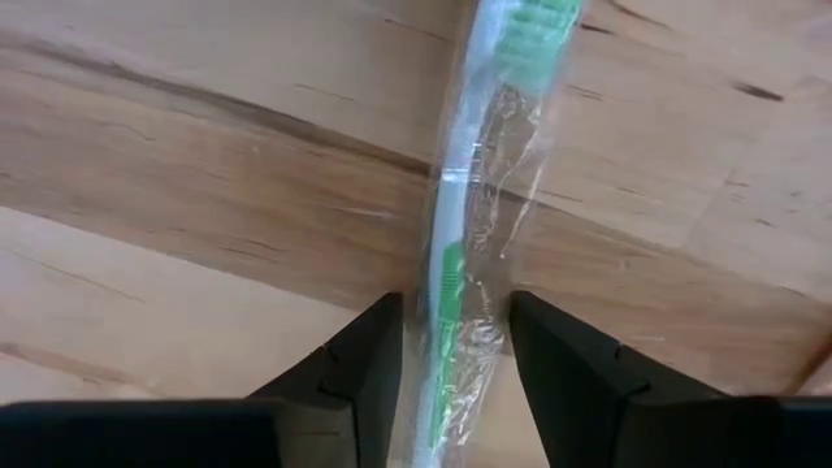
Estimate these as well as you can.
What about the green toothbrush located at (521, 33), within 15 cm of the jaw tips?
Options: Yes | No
Yes
